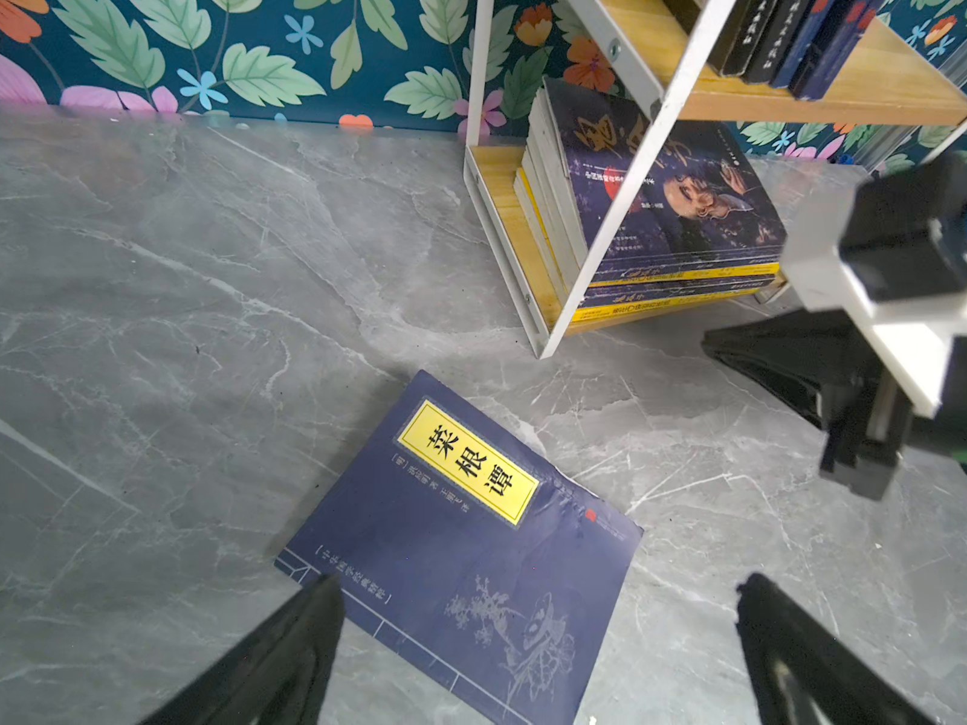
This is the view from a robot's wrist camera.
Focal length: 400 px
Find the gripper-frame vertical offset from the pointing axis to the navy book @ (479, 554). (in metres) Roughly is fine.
The TCP, moving up or down in the gripper frame to center on the navy book @ (479, 554), needs to go 0.12 m down.
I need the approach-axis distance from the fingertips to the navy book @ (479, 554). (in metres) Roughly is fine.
0.11 m from the fingertips.
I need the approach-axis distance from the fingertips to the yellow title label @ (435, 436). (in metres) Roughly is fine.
0.16 m from the fingertips.
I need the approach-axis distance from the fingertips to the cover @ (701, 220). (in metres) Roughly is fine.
0.28 m from the fingertips.
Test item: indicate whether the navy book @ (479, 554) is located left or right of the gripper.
Pretty sure it's left.
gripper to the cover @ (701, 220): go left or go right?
Pretty sure it's right.
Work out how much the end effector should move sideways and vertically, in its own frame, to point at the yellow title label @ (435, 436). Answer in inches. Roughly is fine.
Move 3 in to the left and 3 in down.
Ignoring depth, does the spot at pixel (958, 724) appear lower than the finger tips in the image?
Yes.
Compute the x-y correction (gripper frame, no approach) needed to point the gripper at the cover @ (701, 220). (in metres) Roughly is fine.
The in-plane displacement from the gripper axis to the cover @ (701, 220) amounts to 0.13 m to the right and 0.04 m up.
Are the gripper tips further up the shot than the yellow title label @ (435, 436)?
No.
